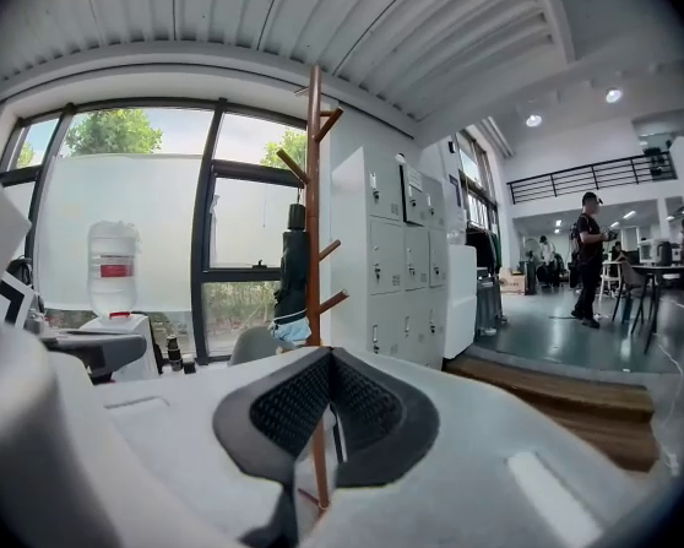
[INFO] pixel <445, 303> depth (from camera): 141 centimetres.
[INFO] distance from camera to pixel <273, 140>: 135 centimetres.
[INFO] pixel <486, 204> depth estimate: 398 centimetres.
[INFO] pixel <204, 200> distance from lens: 106 centimetres.
[INFO] Euclidean pixel <486, 204>–pixel <356, 303>: 510 centimetres.
